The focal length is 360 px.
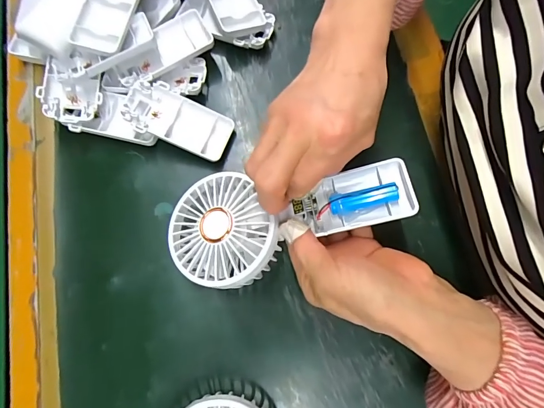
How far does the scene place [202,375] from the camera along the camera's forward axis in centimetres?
29.5

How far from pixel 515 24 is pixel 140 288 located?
0.321 meters

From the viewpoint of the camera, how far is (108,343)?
29.6cm

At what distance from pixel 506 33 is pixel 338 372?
26.2 centimetres

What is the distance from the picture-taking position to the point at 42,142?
337 mm

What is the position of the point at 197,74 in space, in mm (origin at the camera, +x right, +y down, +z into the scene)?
(-73, -127, 353)

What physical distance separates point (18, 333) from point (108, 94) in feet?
0.728

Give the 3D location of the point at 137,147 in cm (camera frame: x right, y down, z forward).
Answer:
(-12.5, -5.3, 33.3)

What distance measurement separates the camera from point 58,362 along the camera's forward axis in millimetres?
294

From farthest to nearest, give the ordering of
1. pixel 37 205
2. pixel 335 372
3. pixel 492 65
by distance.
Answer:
pixel 37 205 > pixel 335 372 > pixel 492 65

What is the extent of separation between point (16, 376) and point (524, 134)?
1.306ft

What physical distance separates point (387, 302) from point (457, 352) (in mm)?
52

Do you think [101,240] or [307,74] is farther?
[101,240]

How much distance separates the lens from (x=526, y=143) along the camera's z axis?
0.201 meters

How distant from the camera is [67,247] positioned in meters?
0.313

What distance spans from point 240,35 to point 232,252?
0.214 meters

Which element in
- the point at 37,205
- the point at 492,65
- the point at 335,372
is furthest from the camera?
the point at 37,205

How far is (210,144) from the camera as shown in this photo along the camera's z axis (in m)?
0.324

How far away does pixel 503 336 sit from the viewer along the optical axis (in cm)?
22.0

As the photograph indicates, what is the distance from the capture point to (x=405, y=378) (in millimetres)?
286

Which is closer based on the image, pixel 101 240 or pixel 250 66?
pixel 101 240

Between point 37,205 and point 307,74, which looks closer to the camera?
point 307,74

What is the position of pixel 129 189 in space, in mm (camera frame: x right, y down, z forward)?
(-130, -13, 326)
